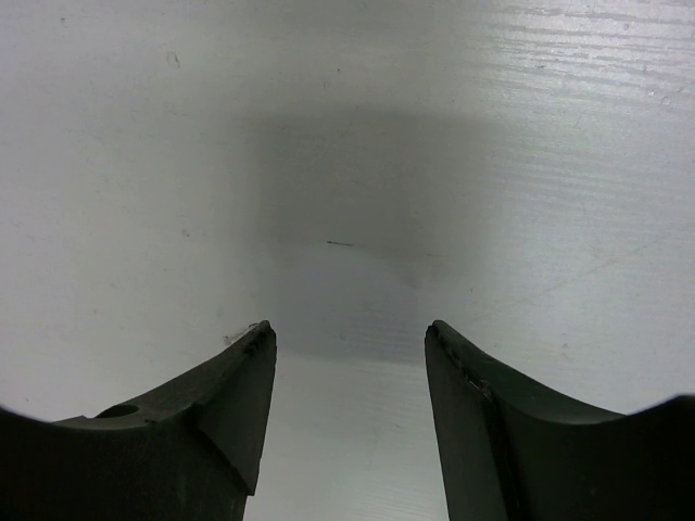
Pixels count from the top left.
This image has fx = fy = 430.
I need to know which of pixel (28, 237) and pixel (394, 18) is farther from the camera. pixel (28, 237)
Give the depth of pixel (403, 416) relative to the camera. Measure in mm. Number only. 200
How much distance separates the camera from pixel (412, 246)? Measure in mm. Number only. 156
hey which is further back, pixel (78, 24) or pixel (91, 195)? pixel (91, 195)
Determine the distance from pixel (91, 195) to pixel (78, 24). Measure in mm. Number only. 62
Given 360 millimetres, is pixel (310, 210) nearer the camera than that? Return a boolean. True
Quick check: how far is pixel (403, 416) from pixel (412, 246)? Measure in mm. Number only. 89
